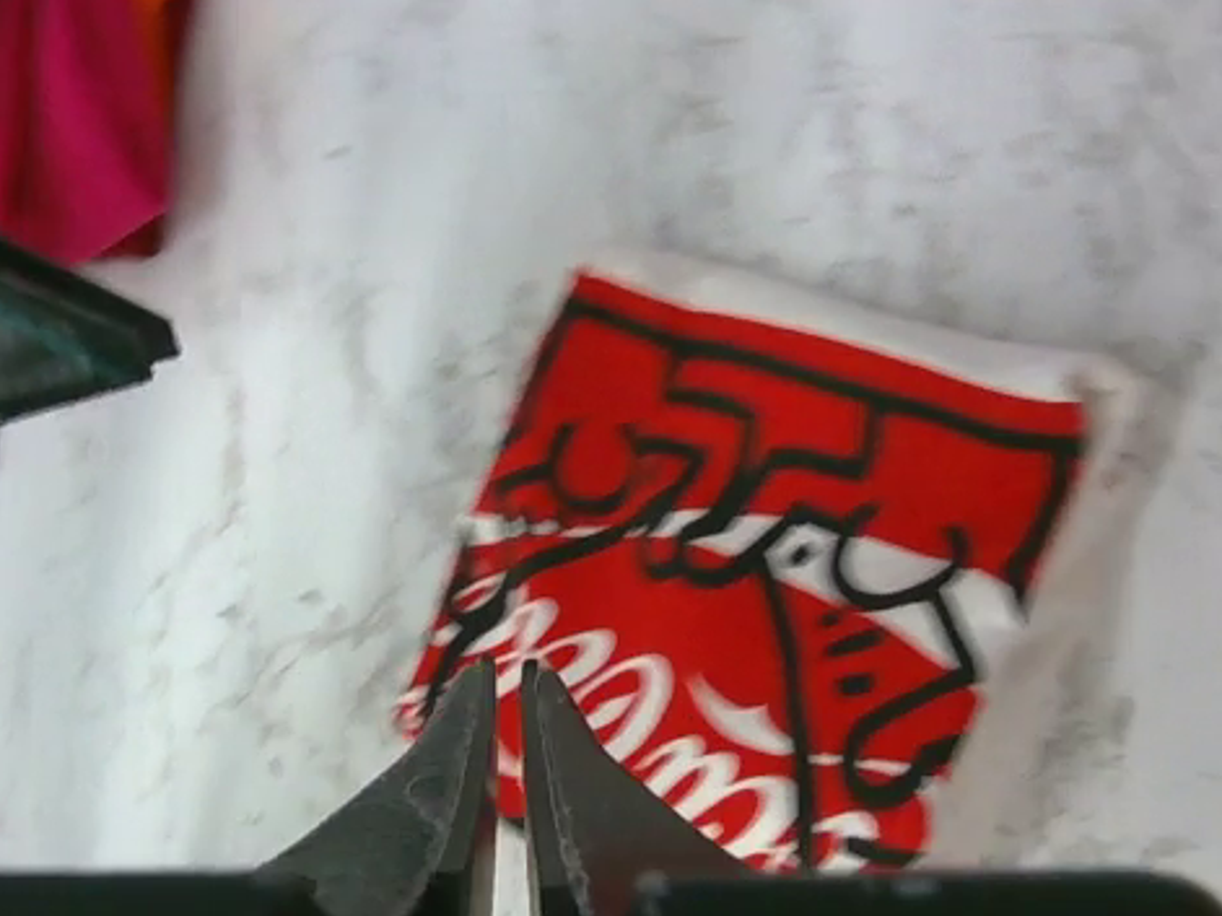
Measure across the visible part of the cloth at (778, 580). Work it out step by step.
True size ≈ 21.0 cm
Edges: (474, 509), (1073, 649)
Apparent size = √((1073 − 474)² + (649 − 509)²) = 615 px
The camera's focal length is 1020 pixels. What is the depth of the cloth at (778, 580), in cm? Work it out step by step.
Distance = focal length × true size / apparent size = 1020 × 21.0 / 615 = 34.8 cm
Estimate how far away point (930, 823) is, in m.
0.29
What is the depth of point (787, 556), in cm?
31.8
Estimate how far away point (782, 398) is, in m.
0.32
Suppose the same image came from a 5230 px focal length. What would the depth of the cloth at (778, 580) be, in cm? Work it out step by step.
Distance = focal length × true size / apparent size = 5230 × 21.0 / 615 = 178.6 cm
